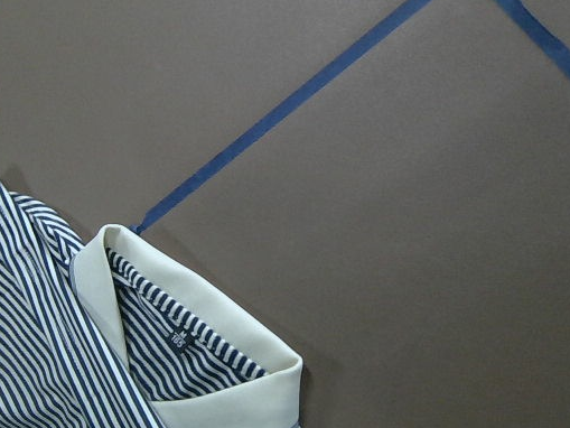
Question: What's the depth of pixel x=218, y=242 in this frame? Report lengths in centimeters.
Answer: 33.4

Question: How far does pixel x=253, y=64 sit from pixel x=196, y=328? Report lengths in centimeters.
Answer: 17.6

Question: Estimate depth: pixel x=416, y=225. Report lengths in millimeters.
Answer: 292

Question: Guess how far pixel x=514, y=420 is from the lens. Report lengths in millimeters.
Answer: 258

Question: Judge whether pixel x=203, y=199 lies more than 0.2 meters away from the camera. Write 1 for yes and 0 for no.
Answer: 1

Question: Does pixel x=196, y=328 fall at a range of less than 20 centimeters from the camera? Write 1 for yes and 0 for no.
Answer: 0

